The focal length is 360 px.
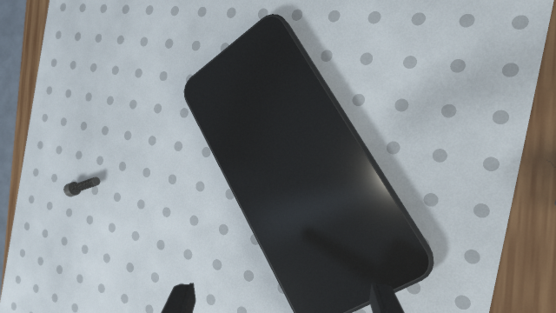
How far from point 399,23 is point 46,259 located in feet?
0.898

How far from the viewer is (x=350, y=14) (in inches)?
6.98

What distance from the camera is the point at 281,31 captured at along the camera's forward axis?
182mm

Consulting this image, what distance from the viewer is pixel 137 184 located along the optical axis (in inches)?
8.83

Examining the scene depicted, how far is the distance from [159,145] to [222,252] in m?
0.076

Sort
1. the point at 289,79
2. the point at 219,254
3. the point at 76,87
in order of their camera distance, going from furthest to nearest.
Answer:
the point at 76,87
the point at 219,254
the point at 289,79

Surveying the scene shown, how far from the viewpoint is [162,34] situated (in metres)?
0.222

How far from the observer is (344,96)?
177mm

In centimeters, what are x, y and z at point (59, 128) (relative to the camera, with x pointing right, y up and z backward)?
(-15.6, 2.0, -25.4)

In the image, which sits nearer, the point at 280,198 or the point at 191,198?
the point at 280,198

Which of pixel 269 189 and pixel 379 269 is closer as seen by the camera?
pixel 379 269

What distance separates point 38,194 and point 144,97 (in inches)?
4.55

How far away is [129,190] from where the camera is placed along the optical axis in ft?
0.743

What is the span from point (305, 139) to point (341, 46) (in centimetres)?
5.0

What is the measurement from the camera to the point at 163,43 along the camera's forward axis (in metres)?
0.221

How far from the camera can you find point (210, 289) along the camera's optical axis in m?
0.201

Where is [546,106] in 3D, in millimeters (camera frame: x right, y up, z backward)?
(110, 20, -146)
